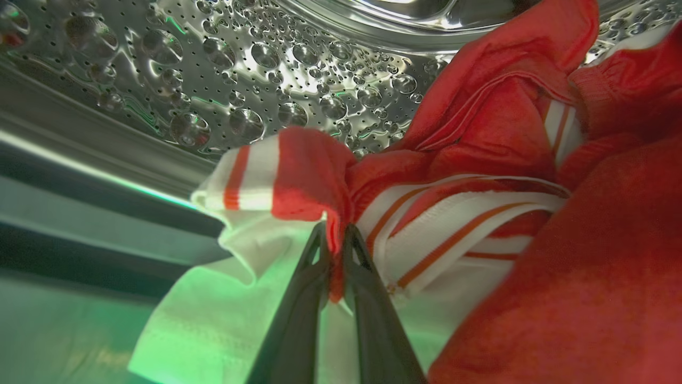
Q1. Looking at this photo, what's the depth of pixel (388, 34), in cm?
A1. about 27.9 cm

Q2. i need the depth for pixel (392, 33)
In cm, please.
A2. about 27.9 cm

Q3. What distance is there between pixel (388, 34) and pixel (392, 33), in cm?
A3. about 0.6 cm

